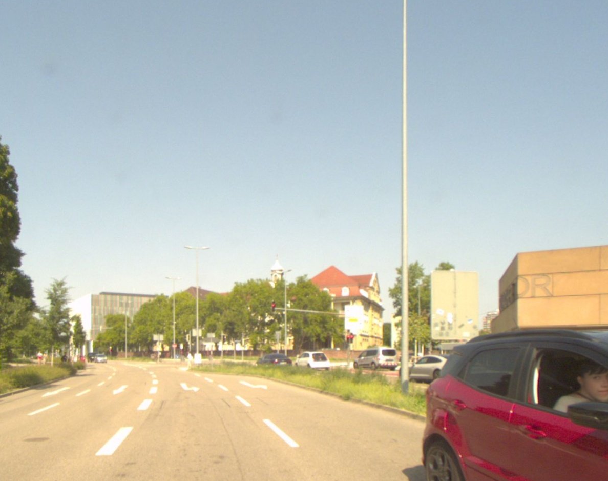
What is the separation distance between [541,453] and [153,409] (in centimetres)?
1151

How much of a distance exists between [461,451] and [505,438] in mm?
614

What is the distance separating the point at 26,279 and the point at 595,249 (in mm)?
37076

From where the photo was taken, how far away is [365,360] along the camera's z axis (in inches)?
1487

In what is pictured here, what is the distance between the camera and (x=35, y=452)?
22.3ft

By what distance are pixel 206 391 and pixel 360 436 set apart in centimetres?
1168

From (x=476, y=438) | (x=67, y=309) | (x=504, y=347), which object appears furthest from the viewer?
(x=504, y=347)

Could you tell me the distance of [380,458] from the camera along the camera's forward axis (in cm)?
680

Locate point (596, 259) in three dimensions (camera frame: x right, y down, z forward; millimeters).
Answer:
(16620, 1616, 32233)

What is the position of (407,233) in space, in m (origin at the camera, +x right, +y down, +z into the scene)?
(2.72, -0.06, 14.47)

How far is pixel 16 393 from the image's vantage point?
1717cm

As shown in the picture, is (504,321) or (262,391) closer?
(262,391)

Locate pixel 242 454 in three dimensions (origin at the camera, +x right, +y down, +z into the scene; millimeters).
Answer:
(-968, 3367, 6918)

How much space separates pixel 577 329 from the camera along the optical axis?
34672 millimetres

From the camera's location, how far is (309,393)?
17476 millimetres

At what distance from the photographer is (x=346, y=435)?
864cm

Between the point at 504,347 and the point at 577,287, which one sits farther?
the point at 504,347

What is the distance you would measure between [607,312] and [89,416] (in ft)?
100

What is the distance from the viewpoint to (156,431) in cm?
891

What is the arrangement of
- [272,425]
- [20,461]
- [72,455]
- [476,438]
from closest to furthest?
[476,438], [20,461], [72,455], [272,425]

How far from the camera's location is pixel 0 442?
7.63 meters

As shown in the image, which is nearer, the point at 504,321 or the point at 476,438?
the point at 476,438

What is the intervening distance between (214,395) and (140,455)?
1027cm
